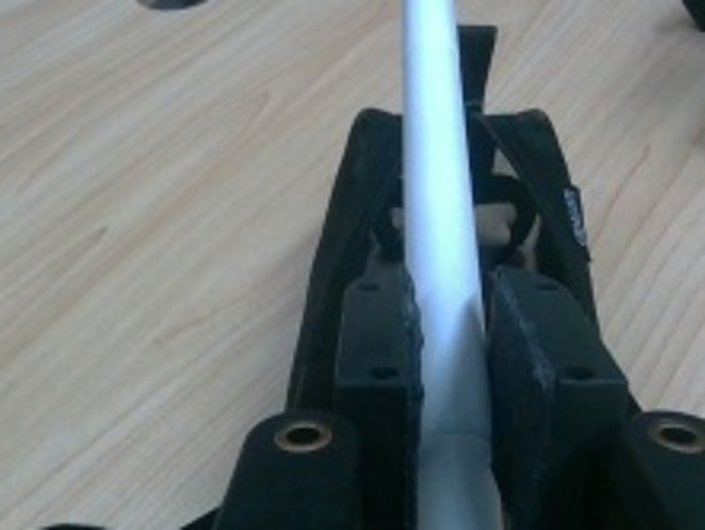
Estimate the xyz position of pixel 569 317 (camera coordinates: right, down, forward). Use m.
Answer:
(0.028, 0.007, 0.088)

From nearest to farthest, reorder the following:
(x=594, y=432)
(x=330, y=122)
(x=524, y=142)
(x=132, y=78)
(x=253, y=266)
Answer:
(x=594, y=432), (x=524, y=142), (x=253, y=266), (x=330, y=122), (x=132, y=78)

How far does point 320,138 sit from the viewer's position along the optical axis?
0.993 feet

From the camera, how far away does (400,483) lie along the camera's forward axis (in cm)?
7.8

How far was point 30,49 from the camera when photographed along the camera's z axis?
1.172 feet

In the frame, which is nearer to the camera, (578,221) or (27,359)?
(578,221)

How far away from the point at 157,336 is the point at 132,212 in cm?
6.3

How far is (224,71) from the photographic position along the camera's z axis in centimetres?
33.5

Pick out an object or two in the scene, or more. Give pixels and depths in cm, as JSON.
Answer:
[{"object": "long black pouch", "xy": [355, 215], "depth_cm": 18.5}]

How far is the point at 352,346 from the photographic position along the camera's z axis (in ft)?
0.28

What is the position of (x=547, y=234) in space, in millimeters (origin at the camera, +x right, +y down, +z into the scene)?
(51, -8, 179)

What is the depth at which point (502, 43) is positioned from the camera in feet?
1.10

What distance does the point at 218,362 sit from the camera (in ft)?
0.78

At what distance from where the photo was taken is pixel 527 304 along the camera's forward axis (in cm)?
9.2

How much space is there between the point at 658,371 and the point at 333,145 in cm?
15.9

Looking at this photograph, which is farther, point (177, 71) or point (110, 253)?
point (177, 71)

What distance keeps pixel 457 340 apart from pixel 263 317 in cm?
14.8

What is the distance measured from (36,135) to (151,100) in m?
0.05
